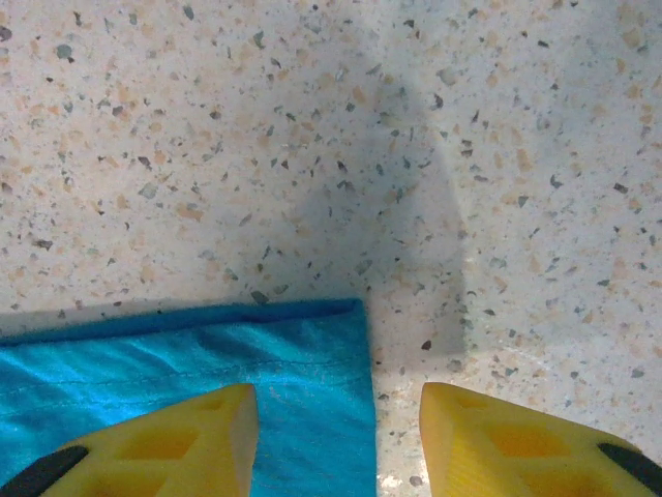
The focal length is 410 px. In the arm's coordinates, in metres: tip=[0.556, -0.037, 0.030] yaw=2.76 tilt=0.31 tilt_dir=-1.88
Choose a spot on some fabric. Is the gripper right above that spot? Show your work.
Fabric: pixel (99, 375)
Spot straight below the gripper: (339, 379)
Offset right in the image ≈ -0.064 m
Offset up in the image ≈ 0.000 m
Image right, in the arm's axes = (cos(yaw), sin(yaw)) = (cos(2.76), sin(2.76)) = (-0.928, 0.372)
Image up, in the arm's axes = (-sin(yaw), cos(yaw)) = (-0.372, -0.928)
Move = offset right * image right + offset up * image up = -0.064 * (-0.928, 0.372) + 0.000 * (-0.372, -0.928) = (0.059, -0.024) m
New position = tip + move = (0.556, -0.037) + (0.059, -0.024) = (0.615, -0.061) m
Length of the move = sqrt(0.059^2 + (-0.024)^2) = 0.064 m
Lined up (within 0.02 m)? 0.064 >= 0.02, so no
